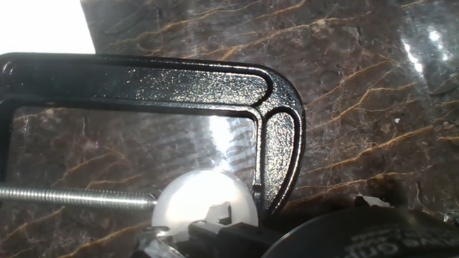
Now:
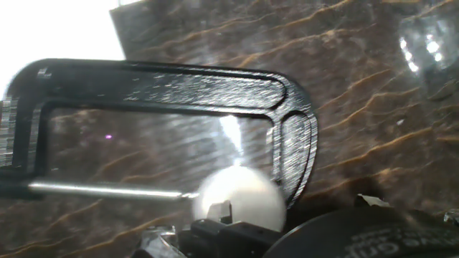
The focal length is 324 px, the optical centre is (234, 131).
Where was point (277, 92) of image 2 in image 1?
[261, 87]
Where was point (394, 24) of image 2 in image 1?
[392, 11]
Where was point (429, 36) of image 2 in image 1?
[430, 24]
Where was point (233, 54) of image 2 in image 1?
[215, 46]
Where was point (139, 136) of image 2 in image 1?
[109, 136]
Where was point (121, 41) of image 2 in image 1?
[92, 33]
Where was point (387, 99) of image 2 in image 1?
[383, 95]
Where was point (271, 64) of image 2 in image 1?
[256, 57]
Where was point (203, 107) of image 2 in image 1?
[179, 103]
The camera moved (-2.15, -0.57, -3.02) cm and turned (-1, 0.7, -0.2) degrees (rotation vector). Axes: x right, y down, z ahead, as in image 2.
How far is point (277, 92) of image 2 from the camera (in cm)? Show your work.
Match in image 1: (261, 87)
Lens distortion: small
With the camera's turn undone = (261, 87) rotated by (1, -0.7, 0.2) degrees = (257, 81)
Shift in x = 257 - 277 = -20 px
Pixels from centre = 257 - 234 = 23 px
Depth = (focal length * move right - pixels from centre * move ahead) / shift = (324 * (-2.15) - 23 * (-3.02)) / (-20) = (-696.6 - (-69.46)) / (-20) = -627.14 / (-20) = 31.4 cm
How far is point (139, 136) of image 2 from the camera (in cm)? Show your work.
Match in image 1: (109, 136)
Lens distortion: small
With the camera's turn undone = (109, 136) rotated by (1, -0.7, 0.2) degrees = (104, 130)
Shift in x = 104 - 139 = -35 px
Pixels from centre = 104 - 234 = -130 px
Depth = (focal length * move right - pixels from centre * move ahead) / shift = (324 * (-2.15) - (-130) * (-3.02)) / (-35) = (-696.6 - 392.6) / (-35) = -1089.2 / (-35) = 31.1 cm
